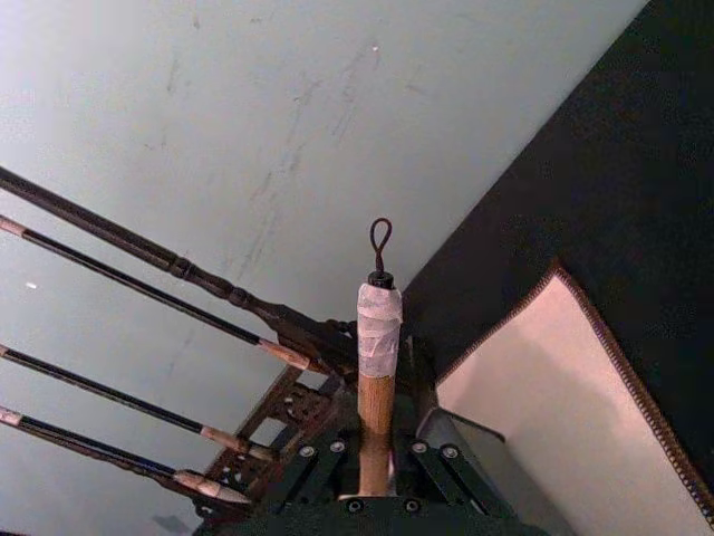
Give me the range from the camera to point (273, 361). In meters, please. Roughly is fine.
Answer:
0.56 meters
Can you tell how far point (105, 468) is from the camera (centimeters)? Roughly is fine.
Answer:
73 centimeters
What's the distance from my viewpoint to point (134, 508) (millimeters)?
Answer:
804 millimeters
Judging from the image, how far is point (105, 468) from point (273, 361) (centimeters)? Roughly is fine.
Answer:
42 centimeters
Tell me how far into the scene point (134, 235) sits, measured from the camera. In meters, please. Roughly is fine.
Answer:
0.27 meters
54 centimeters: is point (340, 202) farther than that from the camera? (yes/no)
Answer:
No
